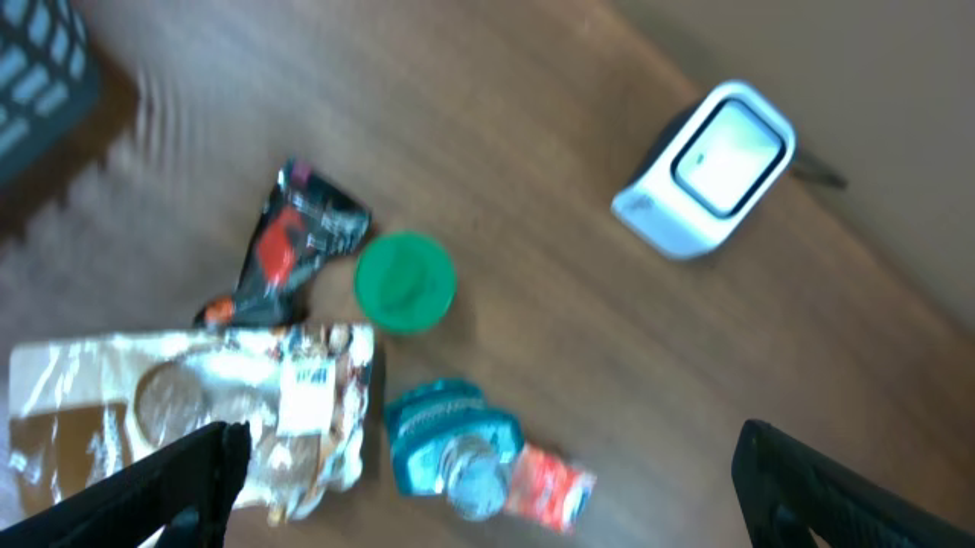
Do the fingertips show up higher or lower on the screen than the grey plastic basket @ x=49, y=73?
Lower
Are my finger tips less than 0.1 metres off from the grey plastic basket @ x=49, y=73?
No
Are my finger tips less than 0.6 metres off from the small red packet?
Yes
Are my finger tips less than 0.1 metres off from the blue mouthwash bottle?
No
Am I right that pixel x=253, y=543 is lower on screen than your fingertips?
Yes
